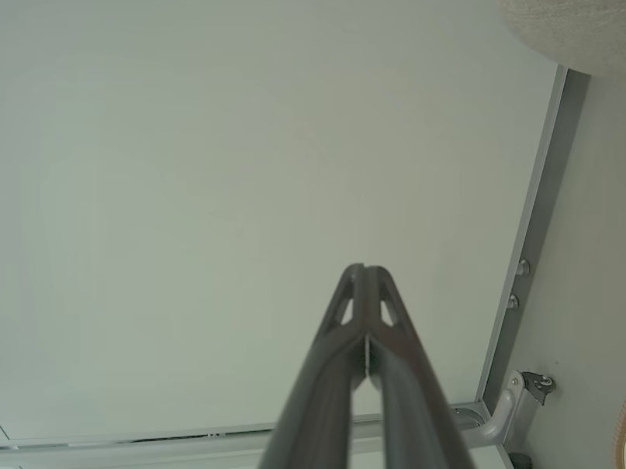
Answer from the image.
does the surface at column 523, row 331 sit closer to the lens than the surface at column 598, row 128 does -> No.
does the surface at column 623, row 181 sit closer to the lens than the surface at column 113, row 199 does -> Yes.
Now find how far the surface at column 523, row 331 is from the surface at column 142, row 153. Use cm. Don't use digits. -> Eighty-five centimetres.
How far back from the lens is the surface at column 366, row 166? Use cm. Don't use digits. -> Sixty-five centimetres.
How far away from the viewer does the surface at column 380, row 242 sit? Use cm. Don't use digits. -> Seventy-two centimetres.
